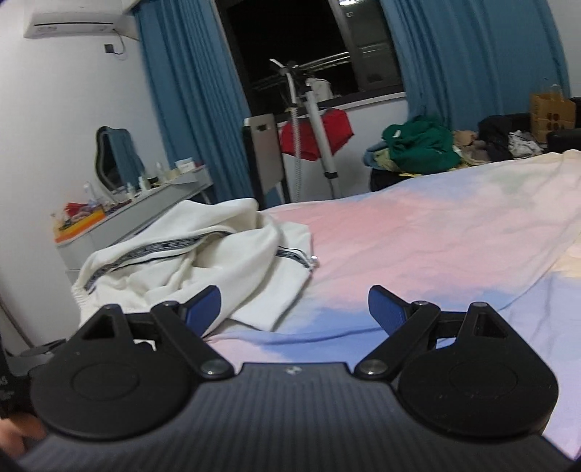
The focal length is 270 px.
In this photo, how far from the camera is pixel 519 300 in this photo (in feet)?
0.819

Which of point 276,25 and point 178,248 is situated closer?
point 178,248

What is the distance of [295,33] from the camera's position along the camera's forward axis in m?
1.748

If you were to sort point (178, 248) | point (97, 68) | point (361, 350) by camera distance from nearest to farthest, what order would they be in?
1. point (361, 350)
2. point (178, 248)
3. point (97, 68)

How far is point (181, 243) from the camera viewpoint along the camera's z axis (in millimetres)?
445

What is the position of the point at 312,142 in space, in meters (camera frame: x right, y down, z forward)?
(0.085, -0.466, 1.441)

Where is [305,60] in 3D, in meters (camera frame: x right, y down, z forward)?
(0.068, -1.308, 1.847)

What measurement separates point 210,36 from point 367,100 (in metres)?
1.278

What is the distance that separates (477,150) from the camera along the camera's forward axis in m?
1.161

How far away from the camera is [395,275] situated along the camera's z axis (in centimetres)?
39.3

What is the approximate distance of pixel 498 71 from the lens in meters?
1.169

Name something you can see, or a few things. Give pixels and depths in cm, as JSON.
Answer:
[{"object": "red garment", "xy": [336, 129], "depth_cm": 142.3}]

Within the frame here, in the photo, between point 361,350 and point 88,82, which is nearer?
point 361,350

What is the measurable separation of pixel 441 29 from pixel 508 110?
685 mm

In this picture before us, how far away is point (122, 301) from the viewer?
0.456m

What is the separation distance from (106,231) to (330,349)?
4.406 ft

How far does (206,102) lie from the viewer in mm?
1890

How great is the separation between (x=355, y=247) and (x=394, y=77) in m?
1.661
